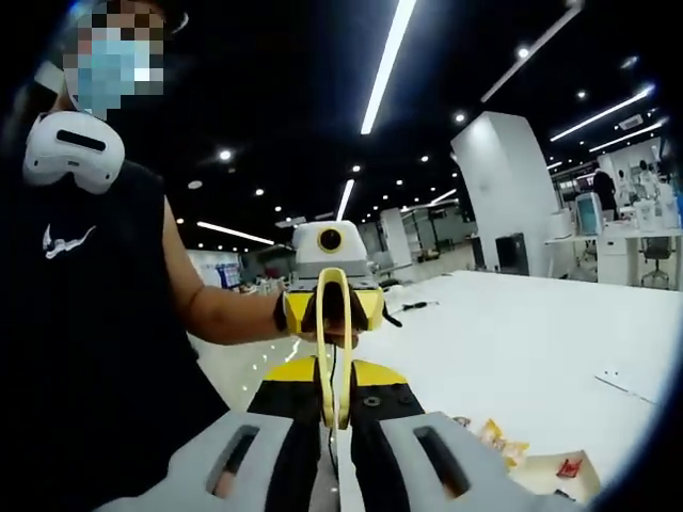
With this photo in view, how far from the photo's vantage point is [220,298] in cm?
34.7

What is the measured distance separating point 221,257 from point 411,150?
5.165 metres

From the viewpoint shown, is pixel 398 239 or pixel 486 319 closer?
pixel 486 319

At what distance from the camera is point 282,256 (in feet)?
17.885

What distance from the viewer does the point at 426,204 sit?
207.41 inches

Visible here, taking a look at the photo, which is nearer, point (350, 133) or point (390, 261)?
point (350, 133)

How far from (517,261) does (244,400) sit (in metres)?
3.603

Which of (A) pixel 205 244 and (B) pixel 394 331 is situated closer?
(B) pixel 394 331

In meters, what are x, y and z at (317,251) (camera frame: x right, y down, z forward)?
(-0.021, -0.010, 0.236)

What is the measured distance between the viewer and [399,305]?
1310 mm

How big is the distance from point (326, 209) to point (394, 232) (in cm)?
184.7

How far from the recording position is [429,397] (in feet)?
1.468

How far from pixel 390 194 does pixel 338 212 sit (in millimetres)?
1374

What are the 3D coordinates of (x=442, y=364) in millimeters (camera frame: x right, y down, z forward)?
(316, 313, 574)

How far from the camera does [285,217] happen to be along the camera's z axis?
5.445 m

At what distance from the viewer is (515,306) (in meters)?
0.728

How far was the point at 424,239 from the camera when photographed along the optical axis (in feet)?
18.209
